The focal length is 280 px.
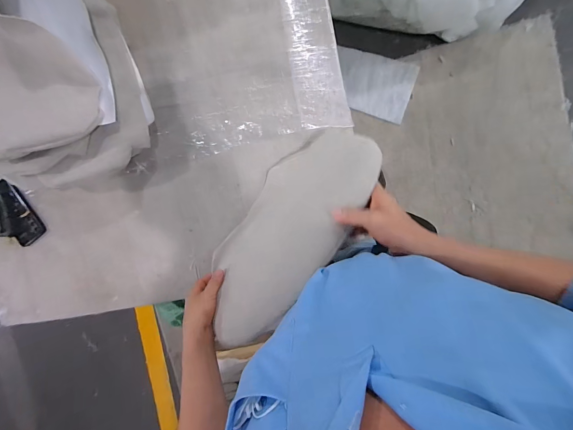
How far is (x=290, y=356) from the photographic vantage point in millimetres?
276

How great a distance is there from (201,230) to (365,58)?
44.64 inches

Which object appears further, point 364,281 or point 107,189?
point 107,189

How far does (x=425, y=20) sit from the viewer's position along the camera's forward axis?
107.8 centimetres

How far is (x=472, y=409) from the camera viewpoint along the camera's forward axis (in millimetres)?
166

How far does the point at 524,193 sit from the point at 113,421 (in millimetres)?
2472

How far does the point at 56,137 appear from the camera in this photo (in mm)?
549

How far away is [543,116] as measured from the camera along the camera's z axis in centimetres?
126.3

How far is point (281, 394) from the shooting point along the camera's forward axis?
244mm

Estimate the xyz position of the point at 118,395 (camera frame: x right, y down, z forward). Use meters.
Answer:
(-0.963, 1.036, 1.628)

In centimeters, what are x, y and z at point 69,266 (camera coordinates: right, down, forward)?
(-54.6, 12.9, 72.2)

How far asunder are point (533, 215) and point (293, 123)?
1.321 metres

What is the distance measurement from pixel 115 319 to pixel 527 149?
2.201 m

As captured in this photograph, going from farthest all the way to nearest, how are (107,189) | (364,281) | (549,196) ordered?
(549,196) → (107,189) → (364,281)

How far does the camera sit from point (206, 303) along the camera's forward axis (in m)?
0.537

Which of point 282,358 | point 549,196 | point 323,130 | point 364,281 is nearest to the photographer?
point 282,358

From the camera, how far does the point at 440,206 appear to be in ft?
4.335

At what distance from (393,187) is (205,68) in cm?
98.8

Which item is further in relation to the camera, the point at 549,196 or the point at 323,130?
the point at 549,196

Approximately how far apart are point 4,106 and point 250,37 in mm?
479

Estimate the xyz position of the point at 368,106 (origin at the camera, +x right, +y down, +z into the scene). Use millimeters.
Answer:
(385, -503, 1325)

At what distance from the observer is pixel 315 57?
618mm

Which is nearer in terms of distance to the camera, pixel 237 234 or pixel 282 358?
pixel 282 358
